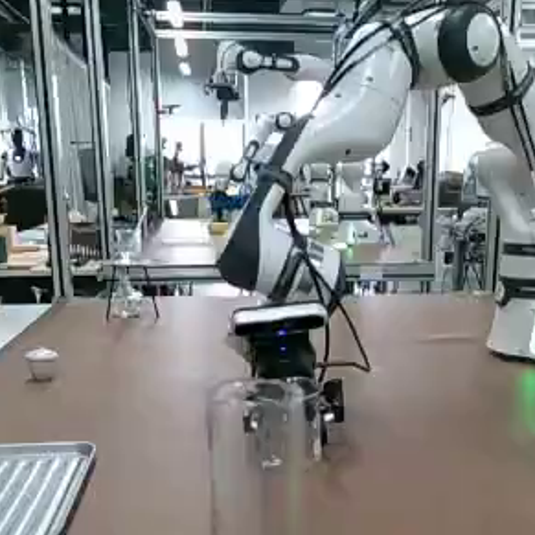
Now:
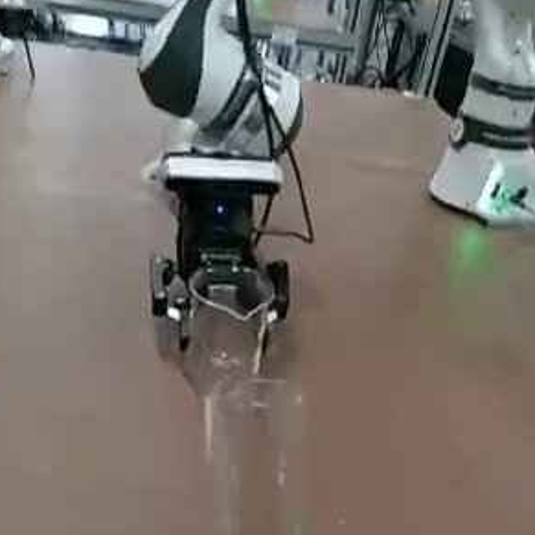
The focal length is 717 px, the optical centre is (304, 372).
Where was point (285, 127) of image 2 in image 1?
[332, 285]
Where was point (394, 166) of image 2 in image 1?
[457, 337]
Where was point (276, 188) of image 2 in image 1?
[321, 321]
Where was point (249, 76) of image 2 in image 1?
[296, 250]
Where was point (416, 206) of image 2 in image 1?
[477, 360]
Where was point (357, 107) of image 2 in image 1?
[426, 304]
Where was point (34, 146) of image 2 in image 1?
[152, 352]
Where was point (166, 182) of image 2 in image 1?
[236, 331]
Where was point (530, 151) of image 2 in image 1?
out of view
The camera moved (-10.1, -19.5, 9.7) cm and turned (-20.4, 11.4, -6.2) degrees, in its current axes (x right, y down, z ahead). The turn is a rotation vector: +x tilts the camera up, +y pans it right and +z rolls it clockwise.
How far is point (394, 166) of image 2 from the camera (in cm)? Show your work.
Same point in image 1: (457, 337)
Lens distortion: small
Without the rotation = (457, 337) rotated by (20.4, -11.4, 6.2) degrees = (335, 79)
Shift in y = 79 − 166 = -87 px
Pixels from centre = 79 − 372 = -293 px
Depth = (focal length × move down − pixels from centre × move ahead) / shift = (717 × (-19.5) − (-293) × 9.7) / (-87) = (-13981.5 − (-2842.1)) / (-87) = -11139.4 / (-87) = 128.0 cm
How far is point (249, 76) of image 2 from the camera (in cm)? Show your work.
Same point in image 1: (296, 250)
Lens distortion: small
Without the rotation = (296, 250) rotated by (20.4, -11.4, 6.2) degrees = (169, -58)
Shift in y = -58 − 76 = -134 px
Pixels from centre = -58 − 372 = -430 px
Depth = (focal length × move down − pixels from centre × move ahead) / shift = (717 × (-19.5) − (-430) × 9.7) / (-134) = (-13981.5 − (-4171)) / (-134) = -9810.5 / (-134) = 73.2 cm
